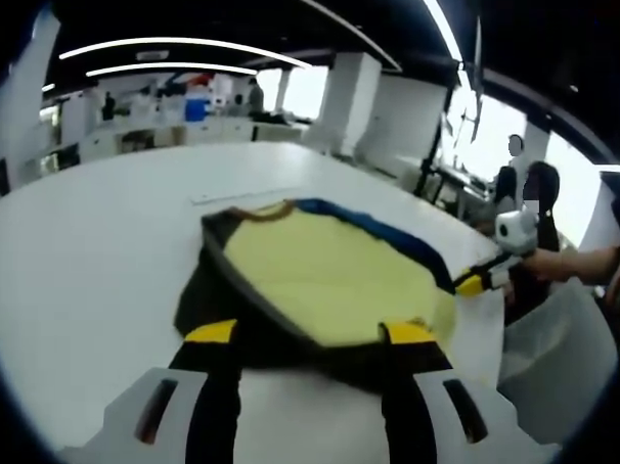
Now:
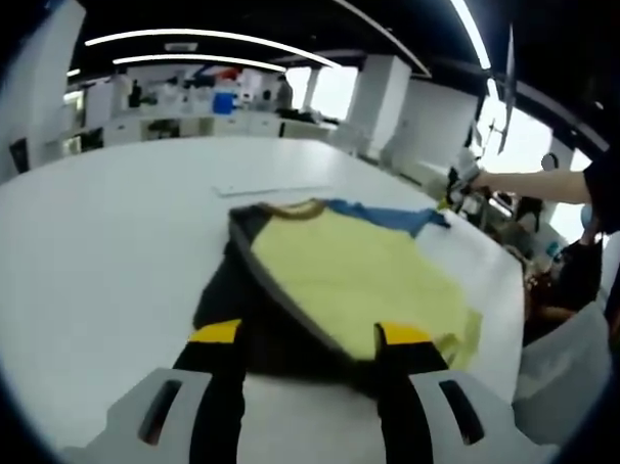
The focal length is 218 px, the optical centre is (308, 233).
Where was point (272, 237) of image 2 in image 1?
[244, 240]
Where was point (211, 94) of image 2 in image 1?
[183, 102]
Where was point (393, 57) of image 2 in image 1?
[363, 54]
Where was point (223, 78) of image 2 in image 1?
[195, 84]
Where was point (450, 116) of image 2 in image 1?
[421, 108]
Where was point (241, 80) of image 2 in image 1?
[213, 85]
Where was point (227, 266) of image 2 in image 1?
[201, 270]
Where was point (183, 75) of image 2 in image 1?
[155, 84]
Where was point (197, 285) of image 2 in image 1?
[174, 291]
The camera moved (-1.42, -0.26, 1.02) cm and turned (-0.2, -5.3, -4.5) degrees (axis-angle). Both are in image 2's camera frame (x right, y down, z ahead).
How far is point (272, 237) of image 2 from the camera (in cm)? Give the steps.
In image 1: (244, 240)
Lens distortion: small
Corrected for the turn = (244, 240) rotated by (0.2, 5.3, 4.5) degrees = (265, 235)
Disparity in x = 265 - 272 = -7 px, too small to triangulate
Depth by eye ≈ 30.8 cm
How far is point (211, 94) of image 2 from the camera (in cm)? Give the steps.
In image 1: (183, 102)
Lens distortion: too large to triangulate
Depth by eye ≈ 178.4 cm
